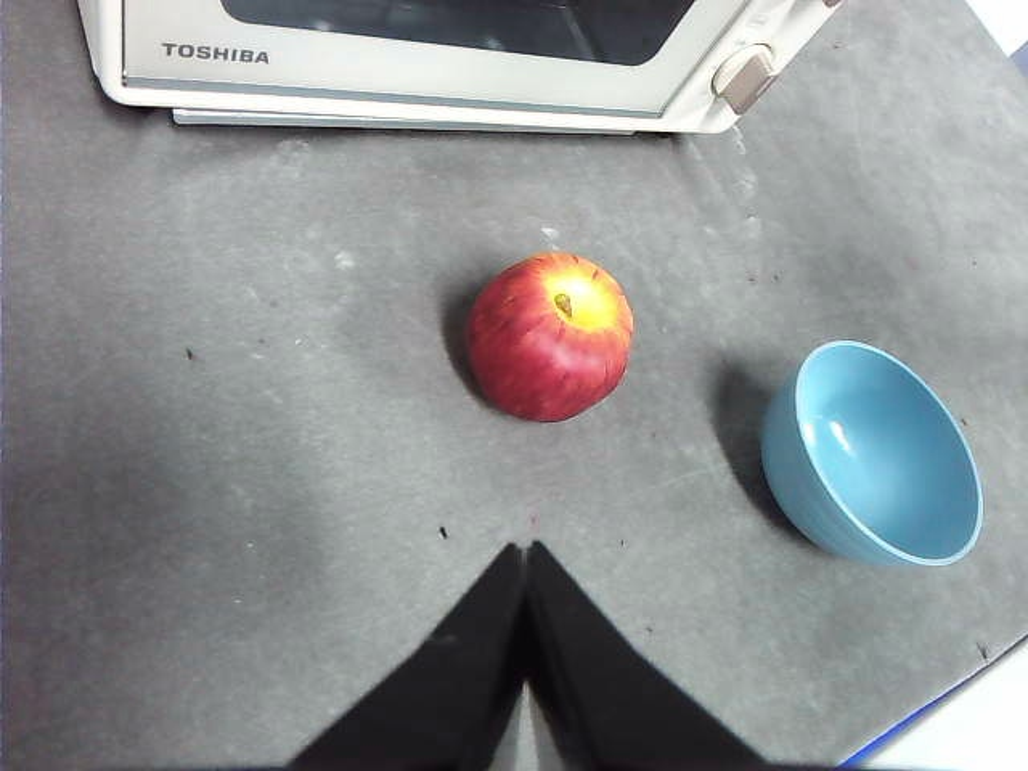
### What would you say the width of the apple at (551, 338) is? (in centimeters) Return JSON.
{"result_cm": 7.5}

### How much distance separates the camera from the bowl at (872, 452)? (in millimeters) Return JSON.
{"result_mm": 425}

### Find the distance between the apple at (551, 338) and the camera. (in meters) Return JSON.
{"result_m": 0.300}

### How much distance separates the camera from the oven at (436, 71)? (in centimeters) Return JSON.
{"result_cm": 35.4}

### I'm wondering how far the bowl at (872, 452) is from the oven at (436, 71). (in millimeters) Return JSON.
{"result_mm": 318}

